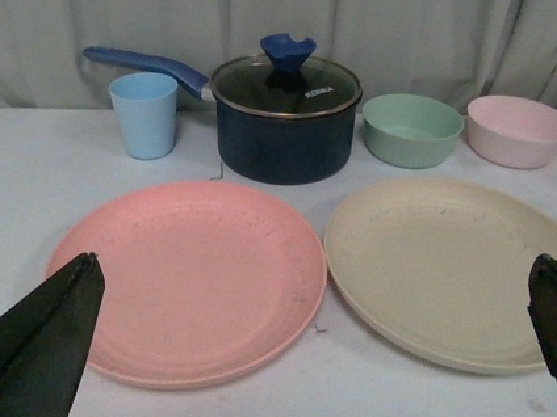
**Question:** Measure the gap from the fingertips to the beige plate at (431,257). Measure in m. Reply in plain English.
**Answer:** The beige plate at (431,257) lies roughly 0.404 m from the fingertips.

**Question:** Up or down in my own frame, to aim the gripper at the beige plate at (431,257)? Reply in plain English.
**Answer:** In the end effector's frame, the vertical direction toward the beige plate at (431,257) is down.

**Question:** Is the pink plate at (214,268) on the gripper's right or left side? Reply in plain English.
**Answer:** Relative to my fingers, the pink plate at (214,268) is on my left.

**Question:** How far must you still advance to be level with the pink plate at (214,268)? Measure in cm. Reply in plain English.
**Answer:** The approach depth from the fingertips to the pink plate at (214,268) is about 26.8 cm.

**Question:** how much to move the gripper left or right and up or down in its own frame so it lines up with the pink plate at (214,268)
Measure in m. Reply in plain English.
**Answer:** The alignment correction needed for the pink plate at (214,268) in the end effector's frame is 0.045 m to the left and 0.251 m down.

